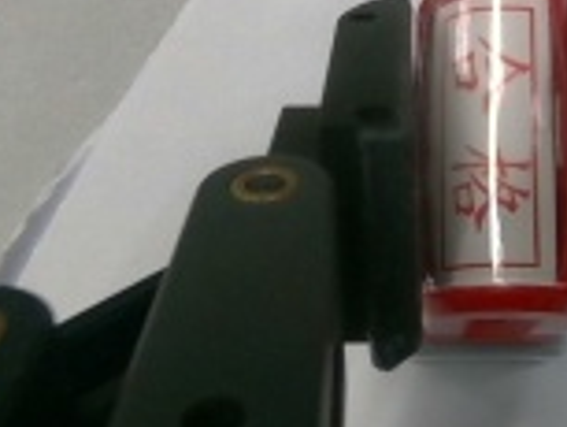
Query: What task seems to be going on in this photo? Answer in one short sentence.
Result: A dark gripper seems to be reaching for or handling a red and clear object with a label on it.
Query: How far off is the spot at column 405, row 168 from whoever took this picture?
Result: about 8.6 centimetres
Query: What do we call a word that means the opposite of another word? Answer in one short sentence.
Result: A word that means the opposite of another is called an antonym.
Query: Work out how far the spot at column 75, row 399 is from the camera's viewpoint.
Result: about 7.6 centimetres
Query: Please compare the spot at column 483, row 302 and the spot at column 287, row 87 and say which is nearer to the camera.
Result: the spot at column 483, row 302
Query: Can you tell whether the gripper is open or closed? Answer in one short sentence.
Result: It isn't clear, because only part of the gripper can be seen.
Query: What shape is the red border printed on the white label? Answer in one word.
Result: Rectangle
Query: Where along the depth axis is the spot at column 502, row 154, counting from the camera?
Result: about 9.9 centimetres
